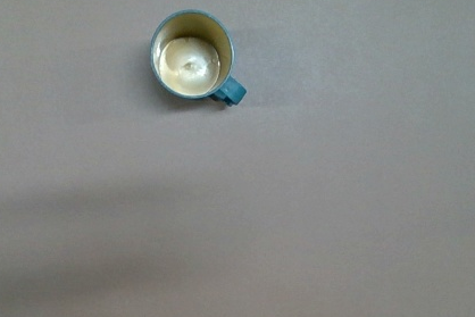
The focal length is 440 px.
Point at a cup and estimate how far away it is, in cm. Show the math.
Position in the image: (192, 49)
Edges: (180, 12), (203, 96)
Span in the image = sqrt((203 - 180)^2 + (96 - 12)^2) = 87 px
Real span ≈ 10.1 cm
Depth = focal length * real span / span in the image = 440 * 10.1 / 87 = 51.1 cm
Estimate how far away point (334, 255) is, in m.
0.569
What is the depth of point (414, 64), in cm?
51.8
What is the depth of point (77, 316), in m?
0.585
